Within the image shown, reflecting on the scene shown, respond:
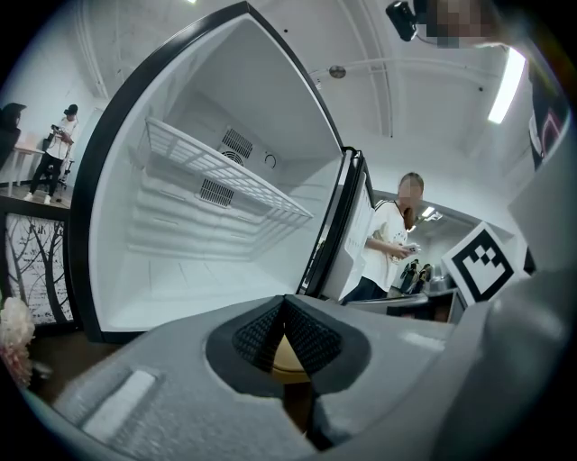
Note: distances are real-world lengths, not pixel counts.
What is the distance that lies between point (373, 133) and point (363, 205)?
301.2 centimetres

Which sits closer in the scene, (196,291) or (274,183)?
(196,291)

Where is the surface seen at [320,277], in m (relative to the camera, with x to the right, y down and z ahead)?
(0.091, 0.129, 0.339)

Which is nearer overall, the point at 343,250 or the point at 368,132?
the point at 343,250

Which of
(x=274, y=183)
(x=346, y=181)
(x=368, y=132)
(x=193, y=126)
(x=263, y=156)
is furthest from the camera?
(x=368, y=132)

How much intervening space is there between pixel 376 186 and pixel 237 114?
2623 millimetres

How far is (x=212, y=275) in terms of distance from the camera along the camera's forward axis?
275 mm

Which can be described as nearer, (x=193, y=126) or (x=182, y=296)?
(x=182, y=296)

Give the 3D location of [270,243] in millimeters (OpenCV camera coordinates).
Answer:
(-46, 47, 425)

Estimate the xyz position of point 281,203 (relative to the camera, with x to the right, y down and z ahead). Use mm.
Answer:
(-9, -59, 322)

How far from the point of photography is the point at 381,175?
2.114 meters

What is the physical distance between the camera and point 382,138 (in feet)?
7.022

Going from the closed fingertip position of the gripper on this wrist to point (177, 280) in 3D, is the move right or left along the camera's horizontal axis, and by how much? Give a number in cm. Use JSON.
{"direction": "left", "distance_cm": 20.4}

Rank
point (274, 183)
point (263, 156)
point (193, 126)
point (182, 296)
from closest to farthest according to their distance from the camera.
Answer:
point (182, 296), point (193, 126), point (263, 156), point (274, 183)

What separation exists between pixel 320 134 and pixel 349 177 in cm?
13.7

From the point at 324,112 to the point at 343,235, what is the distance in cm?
29.5

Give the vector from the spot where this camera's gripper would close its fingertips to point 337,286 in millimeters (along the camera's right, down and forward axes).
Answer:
(133, 105, 231)

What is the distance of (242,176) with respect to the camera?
0.636ft

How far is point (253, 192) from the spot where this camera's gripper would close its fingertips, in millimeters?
239

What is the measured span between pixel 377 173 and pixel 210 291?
9.586 ft

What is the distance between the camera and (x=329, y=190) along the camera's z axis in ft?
1.148

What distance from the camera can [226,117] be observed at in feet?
0.909

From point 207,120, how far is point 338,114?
10.002ft

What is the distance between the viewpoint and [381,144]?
7.054 ft

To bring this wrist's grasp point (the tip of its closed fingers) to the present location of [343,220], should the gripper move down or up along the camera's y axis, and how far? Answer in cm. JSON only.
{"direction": "up", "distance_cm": 7.5}

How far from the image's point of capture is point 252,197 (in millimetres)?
398

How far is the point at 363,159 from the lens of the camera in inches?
13.24
